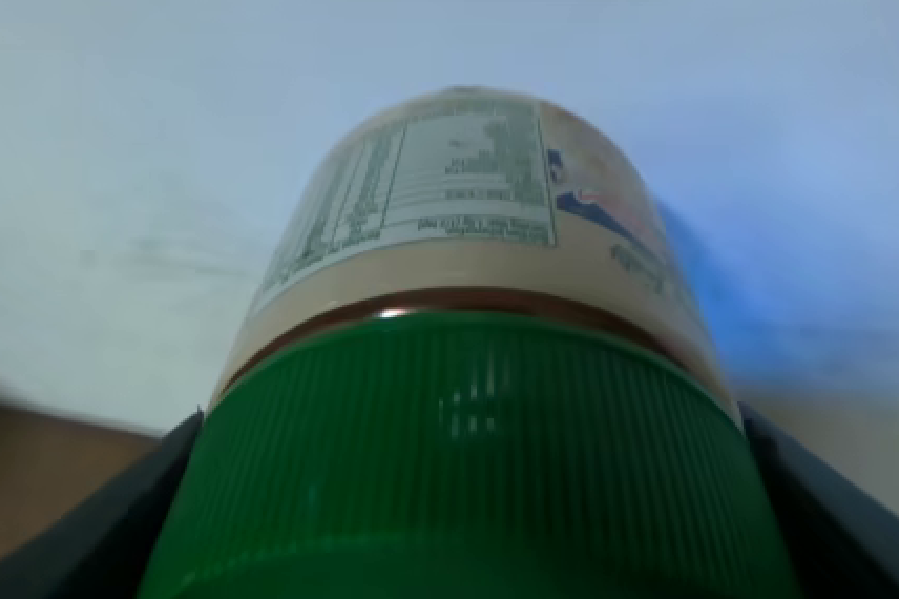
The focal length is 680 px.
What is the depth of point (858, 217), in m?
0.17
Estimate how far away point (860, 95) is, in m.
0.15
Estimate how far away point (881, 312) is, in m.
0.19
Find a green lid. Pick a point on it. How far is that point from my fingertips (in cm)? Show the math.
Where the fingertips would meet: pixel (456, 472), depth ≈ 9.5 cm
Green lid: pixel (452, 457), depth ≈ 5.6 cm
Forward = object depth - fingertip depth = 5.6 - 9.5 = -3.9 cm
Right of the fingertips ≈ 0.0 cm
Down from the fingertips ≈ -1.6 cm
Distance = √(forward² + right² + down²) = √((-3.9)² + 0.0² + (-1.6)²) = 4.2 cm
